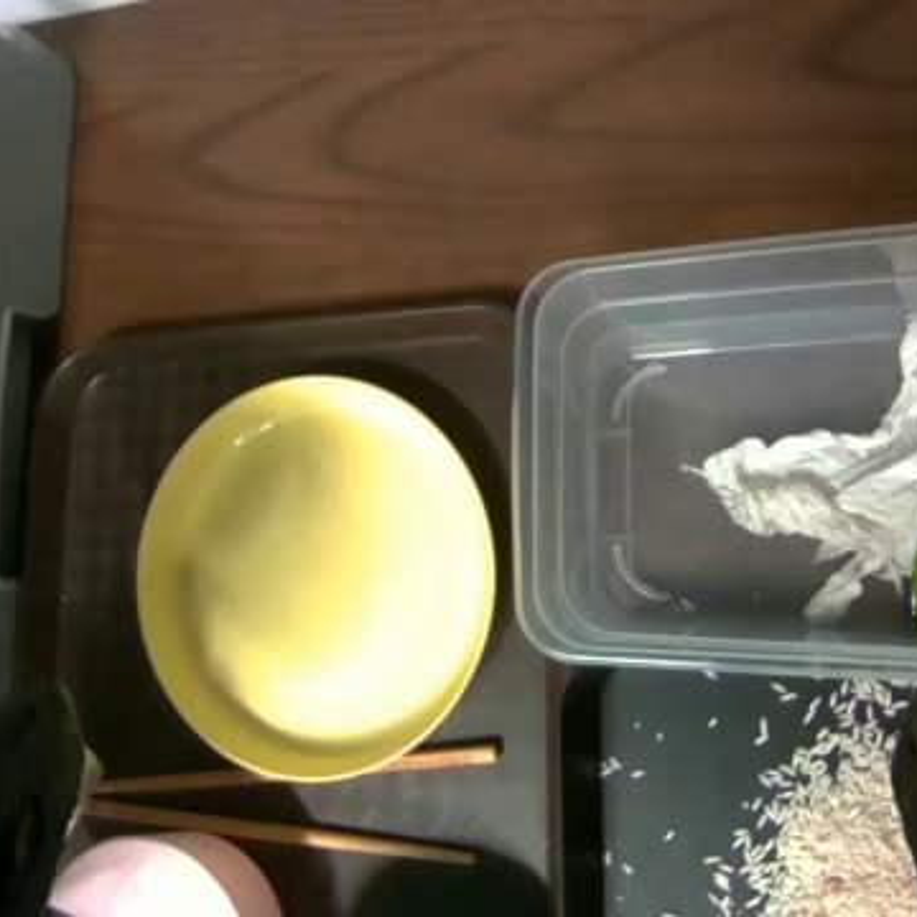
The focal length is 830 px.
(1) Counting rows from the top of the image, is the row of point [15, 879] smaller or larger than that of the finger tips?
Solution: Larger
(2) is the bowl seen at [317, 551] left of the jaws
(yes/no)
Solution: Yes
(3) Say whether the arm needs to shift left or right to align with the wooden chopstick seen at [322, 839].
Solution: left
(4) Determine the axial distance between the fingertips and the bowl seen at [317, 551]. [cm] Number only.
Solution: 27.5
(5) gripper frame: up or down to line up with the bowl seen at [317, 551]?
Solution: down
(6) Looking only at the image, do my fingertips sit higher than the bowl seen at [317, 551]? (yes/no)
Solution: No
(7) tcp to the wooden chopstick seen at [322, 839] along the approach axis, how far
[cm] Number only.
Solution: 20.2
